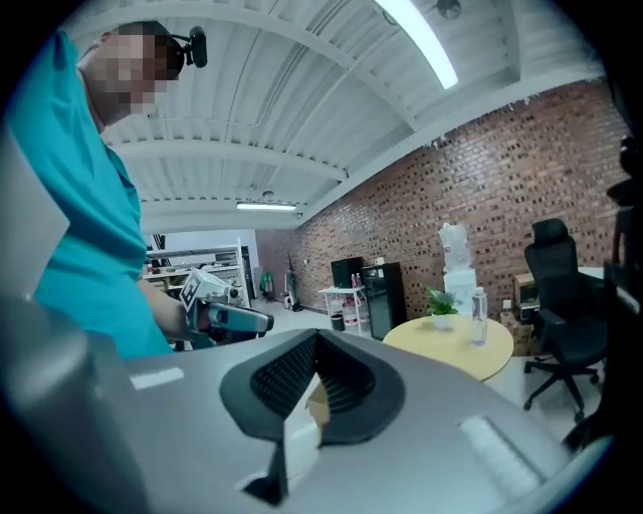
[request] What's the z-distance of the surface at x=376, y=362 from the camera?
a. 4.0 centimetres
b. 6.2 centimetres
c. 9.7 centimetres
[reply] b
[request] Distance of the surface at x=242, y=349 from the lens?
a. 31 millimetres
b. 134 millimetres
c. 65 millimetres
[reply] c
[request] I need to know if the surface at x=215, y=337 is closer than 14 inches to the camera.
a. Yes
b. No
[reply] a
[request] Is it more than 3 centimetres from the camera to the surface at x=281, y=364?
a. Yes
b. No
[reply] a
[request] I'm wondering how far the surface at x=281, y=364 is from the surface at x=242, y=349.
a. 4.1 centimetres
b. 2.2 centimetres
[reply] b
